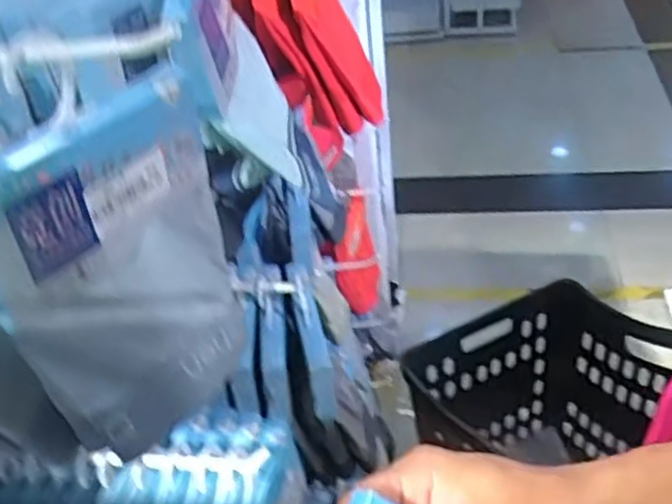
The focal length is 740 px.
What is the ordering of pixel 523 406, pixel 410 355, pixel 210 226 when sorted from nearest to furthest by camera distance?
pixel 210 226 < pixel 410 355 < pixel 523 406

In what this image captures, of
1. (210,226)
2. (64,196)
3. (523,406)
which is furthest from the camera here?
(523,406)

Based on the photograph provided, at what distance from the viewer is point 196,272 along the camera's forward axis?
386mm

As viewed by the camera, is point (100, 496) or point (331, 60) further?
point (331, 60)

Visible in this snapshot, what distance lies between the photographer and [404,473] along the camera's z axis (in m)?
0.349

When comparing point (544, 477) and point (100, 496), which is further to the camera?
point (100, 496)

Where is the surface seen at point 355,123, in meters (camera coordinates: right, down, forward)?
(0.016, -0.105, 0.608)

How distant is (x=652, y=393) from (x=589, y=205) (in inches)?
53.22

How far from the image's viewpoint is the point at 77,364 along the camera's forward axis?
34.1cm

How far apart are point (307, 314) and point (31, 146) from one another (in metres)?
0.348

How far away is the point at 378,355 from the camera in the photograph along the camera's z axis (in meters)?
1.599

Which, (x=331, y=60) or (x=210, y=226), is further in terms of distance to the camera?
(x=331, y=60)

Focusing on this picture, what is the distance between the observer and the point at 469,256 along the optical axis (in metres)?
2.324

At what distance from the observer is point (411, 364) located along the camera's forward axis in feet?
4.588

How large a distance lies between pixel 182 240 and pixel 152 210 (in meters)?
0.028

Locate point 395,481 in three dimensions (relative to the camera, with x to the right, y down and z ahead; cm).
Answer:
(2.8, 10.8, 34.9)

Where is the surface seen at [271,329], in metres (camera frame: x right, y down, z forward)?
(-0.054, 0.066, 0.628)

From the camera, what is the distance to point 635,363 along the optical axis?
4.316 feet

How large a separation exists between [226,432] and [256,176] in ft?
0.588

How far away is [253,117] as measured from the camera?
0.462 meters

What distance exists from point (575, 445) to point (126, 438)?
4.823ft

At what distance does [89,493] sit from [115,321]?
0.182 metres

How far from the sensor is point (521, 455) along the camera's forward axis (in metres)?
1.659
